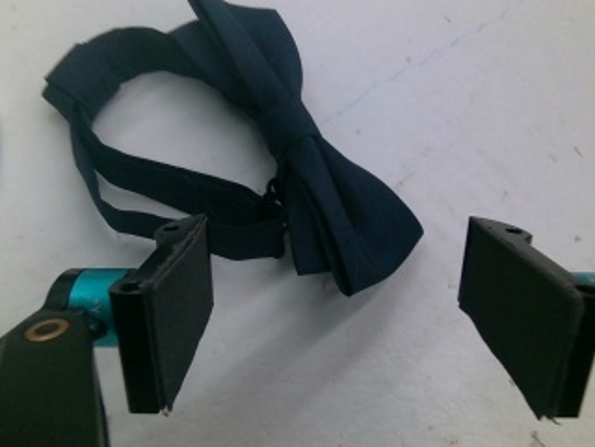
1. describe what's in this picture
A dark navy bow tie with an adjustable neck strap lies on a whitish, slightly marked surface, with two black gripper jaws in the foreground.
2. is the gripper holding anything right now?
No, the jaws are empty.
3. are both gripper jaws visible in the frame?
Yes, both are visible.
4. Between pixel [2, 313] and the white table sheet near [534, 112], what's closest to the camera?
Pixel [2, 313] sits closer.
